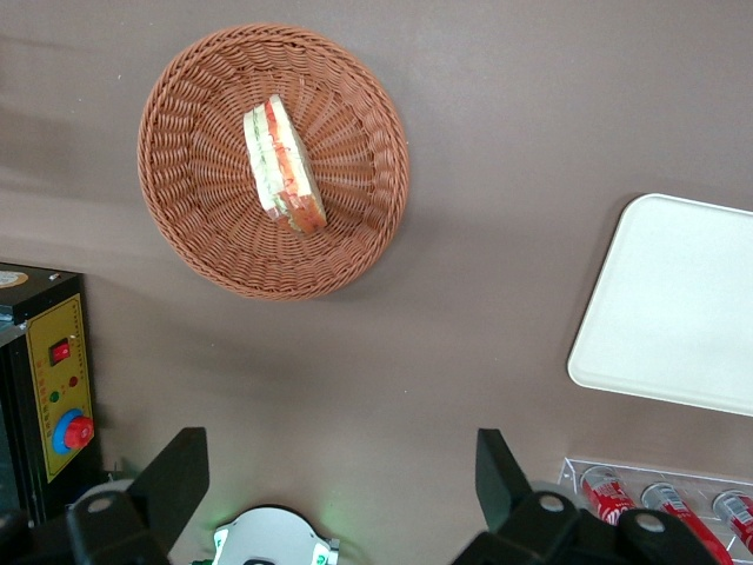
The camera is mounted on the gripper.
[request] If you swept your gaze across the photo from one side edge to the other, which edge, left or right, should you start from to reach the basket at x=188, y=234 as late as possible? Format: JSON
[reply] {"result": "right"}
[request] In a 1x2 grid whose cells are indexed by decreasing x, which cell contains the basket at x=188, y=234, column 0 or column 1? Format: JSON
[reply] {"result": "column 1"}
